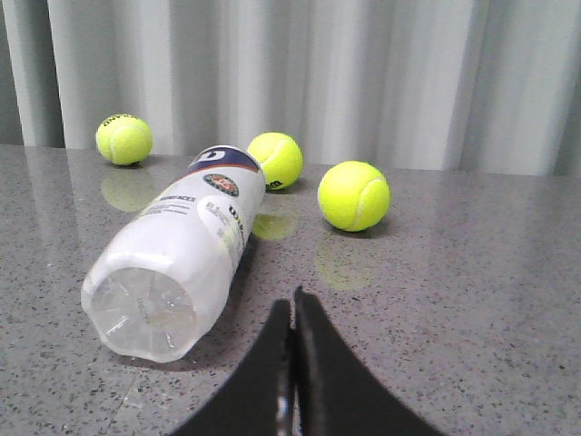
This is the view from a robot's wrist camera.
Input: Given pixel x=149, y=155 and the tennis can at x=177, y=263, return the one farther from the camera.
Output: pixel x=149, y=155
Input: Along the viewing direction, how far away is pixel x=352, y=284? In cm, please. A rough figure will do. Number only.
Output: 33
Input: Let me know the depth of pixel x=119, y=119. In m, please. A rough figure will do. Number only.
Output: 0.57
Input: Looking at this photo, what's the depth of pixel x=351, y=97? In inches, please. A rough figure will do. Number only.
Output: 25
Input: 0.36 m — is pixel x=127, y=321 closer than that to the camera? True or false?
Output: true
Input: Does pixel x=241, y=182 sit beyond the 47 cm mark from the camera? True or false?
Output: false
